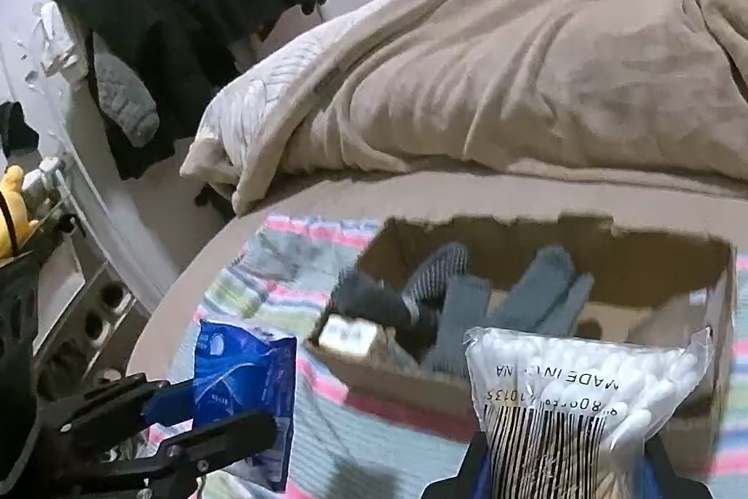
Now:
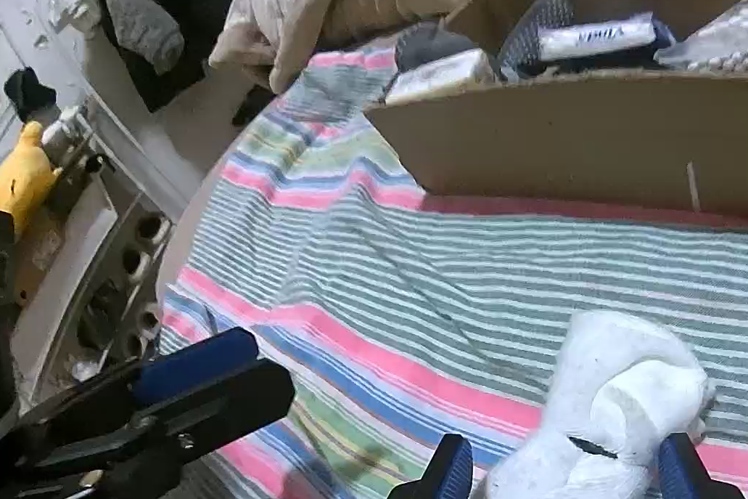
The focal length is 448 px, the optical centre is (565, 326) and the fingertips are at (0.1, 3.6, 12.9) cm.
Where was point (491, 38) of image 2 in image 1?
[401, 267]
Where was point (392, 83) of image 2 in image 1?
[324, 319]
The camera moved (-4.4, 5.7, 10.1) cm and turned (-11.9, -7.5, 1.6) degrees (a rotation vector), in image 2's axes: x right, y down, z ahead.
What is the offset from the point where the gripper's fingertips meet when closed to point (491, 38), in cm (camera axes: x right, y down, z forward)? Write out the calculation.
Match in image 1: (401, 267)
Lens distortion: too large to triangulate
Depth by eye ≈ 23.3 cm
Right of the camera ≈ -4.6 cm
Down from the camera ≈ -17.8 cm
Offset = (right, down, depth) - fingertips = (-4.6, -17.8, 23.3) - (0.1, 3.6, 12.9) = (-4.7, -21.4, 10.4) cm
Is that point where the fingertips would close? no
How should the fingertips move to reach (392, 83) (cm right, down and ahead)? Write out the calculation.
Match in image 1: (324, 319)
Lens distortion: too large to triangulate
Depth by eye ≈ 17.5 cm
Right of the camera ≈ -8.1 cm
Down from the camera ≈ -11.3 cm
Offset = (right, down, depth) - fingertips = (-8.1, -11.3, 17.5) - (0.1, 3.6, 12.9) = (-8.2, -14.9, 4.6) cm
Is that point where the fingertips would close? no
